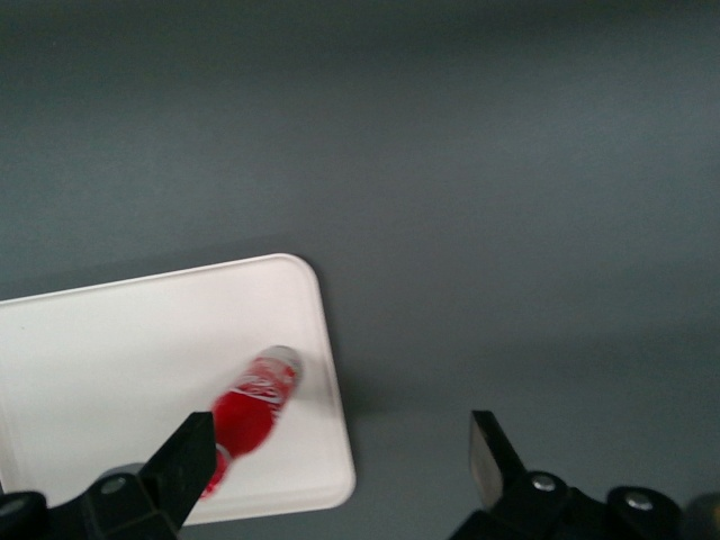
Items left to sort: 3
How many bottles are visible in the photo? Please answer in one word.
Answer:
One
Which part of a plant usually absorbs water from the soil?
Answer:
The roots
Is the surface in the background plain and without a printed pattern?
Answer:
Yes, it is plain.
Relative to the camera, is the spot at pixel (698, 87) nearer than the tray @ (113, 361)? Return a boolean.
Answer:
True
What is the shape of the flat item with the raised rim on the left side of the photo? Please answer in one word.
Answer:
Rectangular
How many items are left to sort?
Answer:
There are 3 items left to sort.
